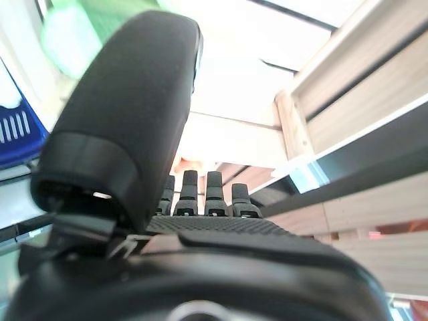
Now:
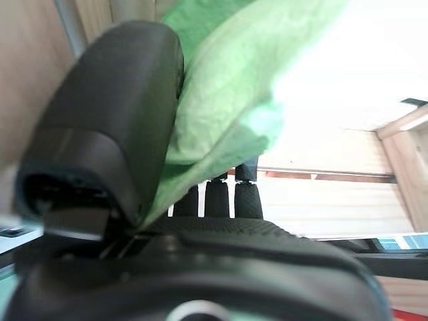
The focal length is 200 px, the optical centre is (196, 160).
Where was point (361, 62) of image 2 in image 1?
[230, 27]
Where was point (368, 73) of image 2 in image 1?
[237, 36]
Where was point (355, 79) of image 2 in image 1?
[231, 41]
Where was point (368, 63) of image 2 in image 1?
[234, 28]
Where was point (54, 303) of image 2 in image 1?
on the gripper
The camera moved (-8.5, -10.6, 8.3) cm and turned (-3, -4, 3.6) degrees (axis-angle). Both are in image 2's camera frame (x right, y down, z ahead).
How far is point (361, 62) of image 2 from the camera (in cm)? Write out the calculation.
In image 1: (230, 27)
Lens distortion: small
Without the rotation = (230, 27) rotated by (3, 4, -3.6) degrees = (237, 7)
Disparity in x = 237 - 361 = -124 px
Pixels from centre = 237 - 196 = 41 px
Depth = (focal length * move right - pixels from centre * move ahead) / disparity = (200 * (-8.5) - 41 * 8.3) / (-124) = (-1700 - 340.3) / (-124) = -2040.3 / (-124) = 16.5 cm
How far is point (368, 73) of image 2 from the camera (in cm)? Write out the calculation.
In image 1: (237, 36)
Lens distortion: small
Without the rotation = (237, 36) rotated by (3, 4, -3.6) degrees = (245, 16)
Disparity in x = 245 - 368 = -123 px
Pixels from centre = 245 - 196 = 49 px
Depth = (focal length * move right - pixels from centre * move ahead) / disparity = (200 * (-8.5) - 49 * 8.3) / (-123) = (-1700 - 406.7) / (-123) = -2106.7 / (-123) = 17.1 cm
